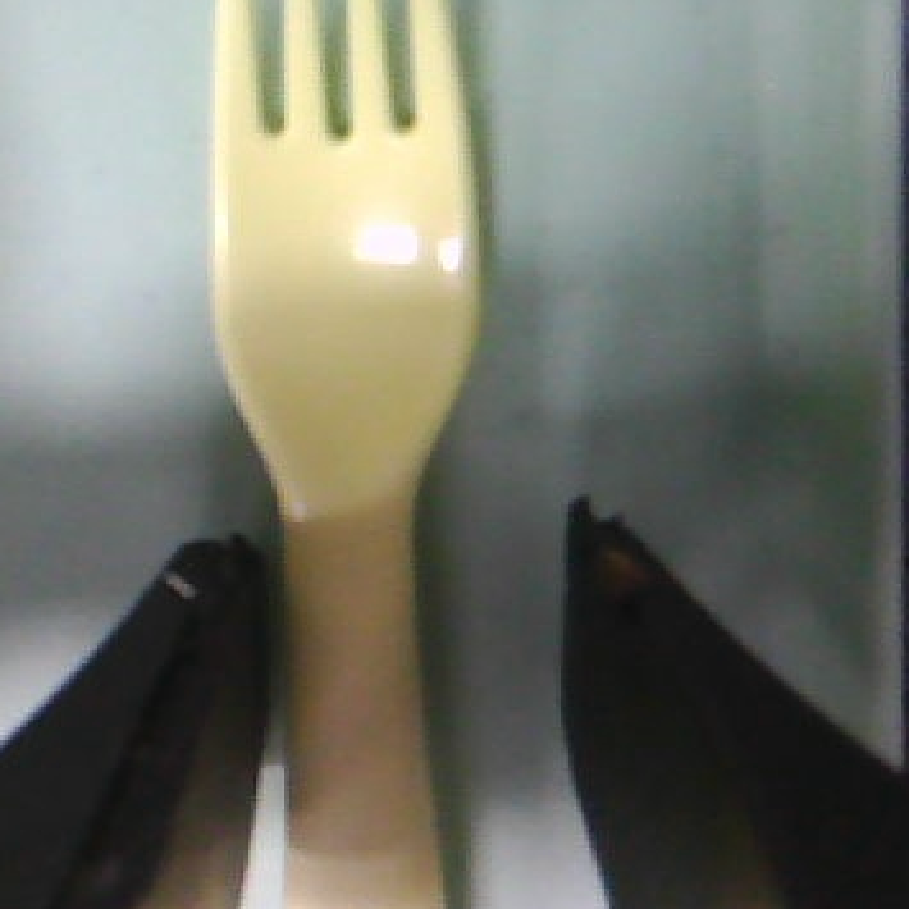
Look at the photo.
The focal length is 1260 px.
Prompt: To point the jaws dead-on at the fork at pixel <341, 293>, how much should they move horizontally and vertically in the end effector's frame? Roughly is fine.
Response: The gripper should go 1 centimetre left and 3 centimetres up.

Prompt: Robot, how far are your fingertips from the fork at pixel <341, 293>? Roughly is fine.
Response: 3 centimetres from the fingertips.

